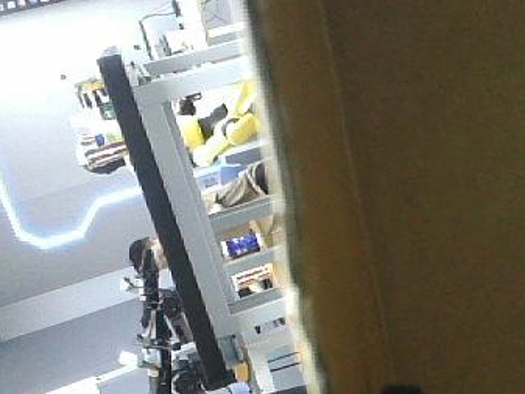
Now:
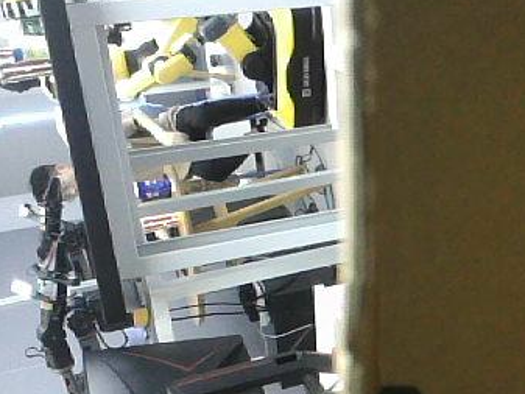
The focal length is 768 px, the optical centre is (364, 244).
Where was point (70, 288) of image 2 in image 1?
[173, 353]
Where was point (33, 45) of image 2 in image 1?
[113, 129]
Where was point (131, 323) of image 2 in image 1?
[233, 379]
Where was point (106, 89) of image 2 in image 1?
[180, 160]
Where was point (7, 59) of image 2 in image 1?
[90, 146]
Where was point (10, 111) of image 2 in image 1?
[103, 192]
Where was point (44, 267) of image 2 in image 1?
[146, 336]
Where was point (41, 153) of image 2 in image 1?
[137, 227]
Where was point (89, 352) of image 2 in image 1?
out of view
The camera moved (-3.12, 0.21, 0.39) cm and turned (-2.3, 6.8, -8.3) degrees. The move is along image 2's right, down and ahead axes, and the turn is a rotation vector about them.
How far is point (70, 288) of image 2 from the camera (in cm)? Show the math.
Match in image 1: (173, 353)
Lens distortion: small
Without the rotation = (173, 353) rotated by (2.3, -6.8, 8.3) degrees = (62, 289)
Parallax in x = 62 − 70 = -8 px, too small to triangulate
Estimated depth ≈ 228.4 cm
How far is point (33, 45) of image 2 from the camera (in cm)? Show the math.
Match in image 1: (113, 129)
Lens distortion: small
Without the rotation = (113, 129) rotated by (2.3, -6.8, 8.3) degrees = (28, 47)
Parallax in x = 28 − 33 = -5 px, too small to triangulate
Estimated depth ≈ 303.3 cm
